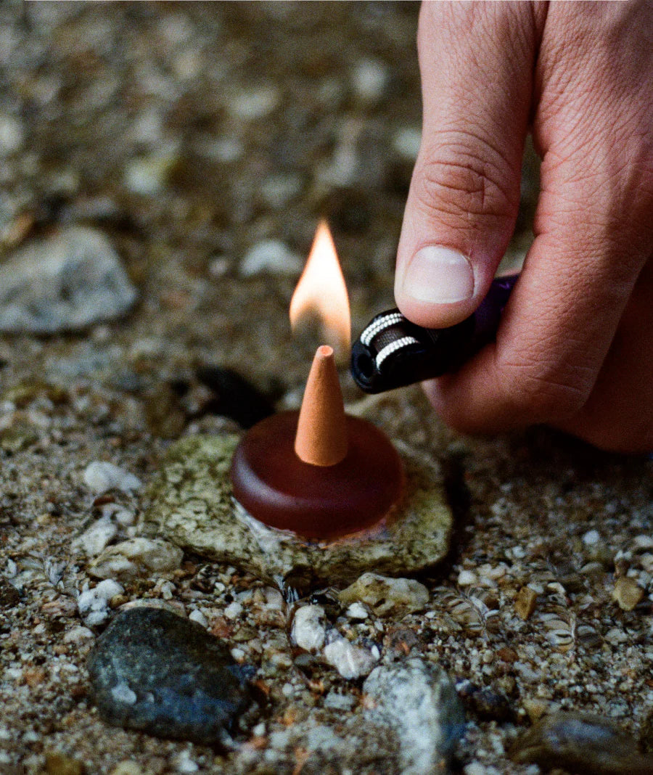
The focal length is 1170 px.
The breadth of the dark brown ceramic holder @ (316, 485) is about 1.4 inches.
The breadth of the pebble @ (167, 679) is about 1.2 inches.
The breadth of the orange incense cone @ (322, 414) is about 0.4 inches.
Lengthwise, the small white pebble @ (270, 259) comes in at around 0.7 inches.
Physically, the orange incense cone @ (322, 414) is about 1.0 inches in length.
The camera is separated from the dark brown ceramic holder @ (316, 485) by 9.6 inches.
